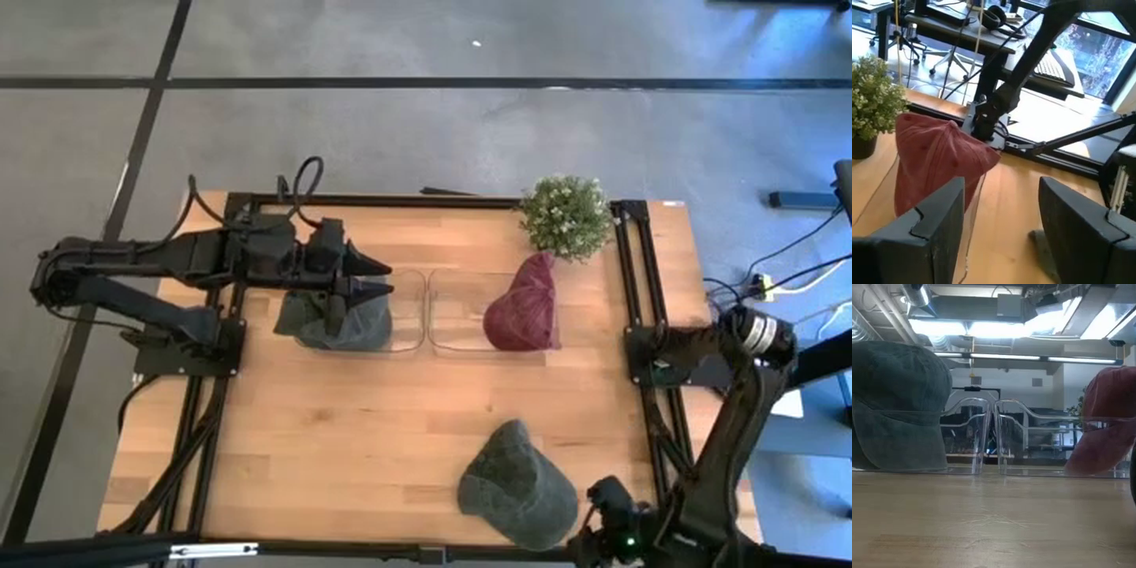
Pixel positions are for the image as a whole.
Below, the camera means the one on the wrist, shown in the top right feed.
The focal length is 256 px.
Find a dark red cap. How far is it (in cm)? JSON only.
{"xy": [935, 161], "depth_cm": 40.1}
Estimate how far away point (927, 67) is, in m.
3.080
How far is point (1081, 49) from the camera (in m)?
3.153
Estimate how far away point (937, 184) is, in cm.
41.5
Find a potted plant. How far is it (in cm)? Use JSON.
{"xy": [856, 98], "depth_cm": 43.6}
